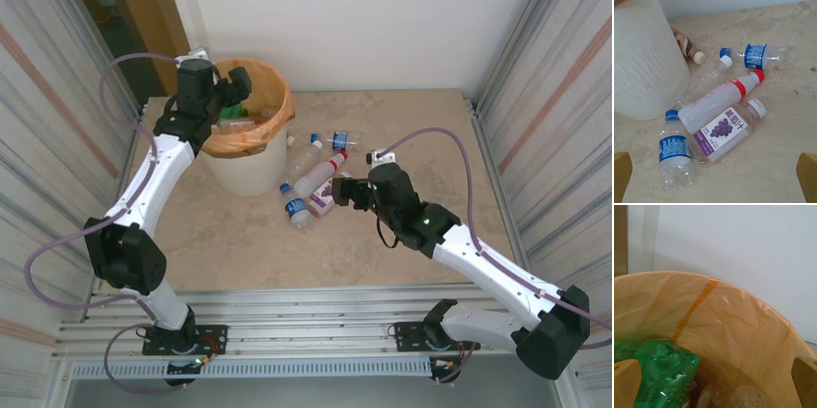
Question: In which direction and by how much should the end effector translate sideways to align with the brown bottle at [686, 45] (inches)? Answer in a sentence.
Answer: To be in line with the brown bottle at [686, 45], the fingertips should slide 3.2 inches left.

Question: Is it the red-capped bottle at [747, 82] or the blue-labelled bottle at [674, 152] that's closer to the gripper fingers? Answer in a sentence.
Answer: For the red-capped bottle at [747, 82] versus the blue-labelled bottle at [674, 152], the item nearer the tool tip is the blue-labelled bottle.

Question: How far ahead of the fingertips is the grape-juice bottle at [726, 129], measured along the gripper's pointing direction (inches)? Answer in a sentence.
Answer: Only counting the approach direction, the grape-juice bottle at [726, 129] is forward of the fingertip plane by 7.1 inches.

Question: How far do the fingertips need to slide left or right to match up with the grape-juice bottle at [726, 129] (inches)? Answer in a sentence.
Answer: With respect to the gripper tips, the lateral displacement of the grape-juice bottle at [726, 129] is 0.9 inches right.

